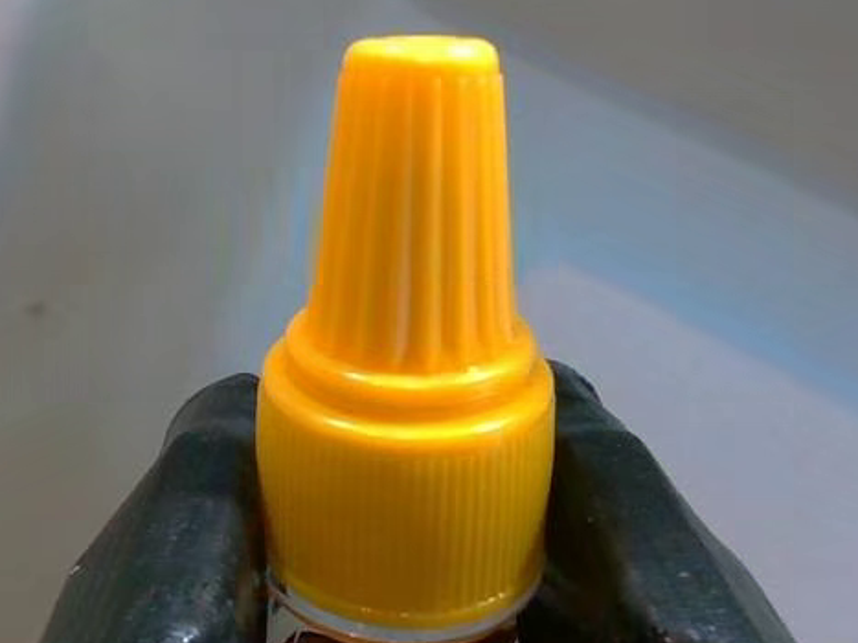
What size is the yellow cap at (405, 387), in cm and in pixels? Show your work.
Real span ≈ 4.9 cm
Edge pixels: (405, 37), (405, 636)
Apparent span = 636 − 37 = 599 px
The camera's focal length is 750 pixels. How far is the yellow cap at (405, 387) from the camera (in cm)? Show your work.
Depth = focal length × real span ÷ apparent span = 750 × 4.9 ÷ 599 = 6.1 cm
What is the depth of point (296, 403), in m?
0.063
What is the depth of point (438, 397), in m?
0.059
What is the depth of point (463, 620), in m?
0.065
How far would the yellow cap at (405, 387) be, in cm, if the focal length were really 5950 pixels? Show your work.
Depth = focal length × real span ÷ apparent span = 5950 × 4.9 ÷ 599 = 48.7 cm
